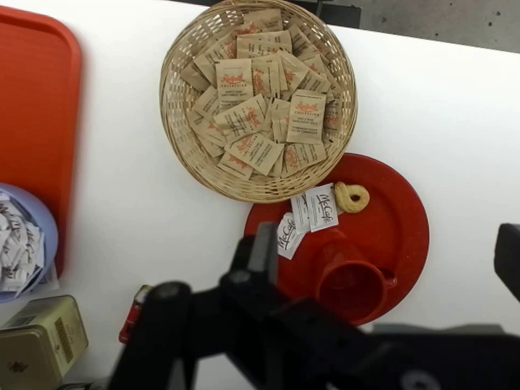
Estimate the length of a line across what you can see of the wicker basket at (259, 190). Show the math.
Actual size: about 20.4 cm
Edges: (160, 101), (356, 101)
Size in the image = 356 - 160 = 196 px
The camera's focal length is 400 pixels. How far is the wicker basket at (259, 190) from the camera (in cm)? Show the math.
Depth = focal length * actual size / size in the image = 400 * 20.4 / 196 = 41.6 cm
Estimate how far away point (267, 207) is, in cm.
50.9
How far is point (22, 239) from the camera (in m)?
0.454
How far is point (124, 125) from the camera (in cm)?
49.1
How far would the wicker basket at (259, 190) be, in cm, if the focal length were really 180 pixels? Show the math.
Depth = focal length * actual size / size in the image = 180 * 20.4 / 196 = 18.7 cm
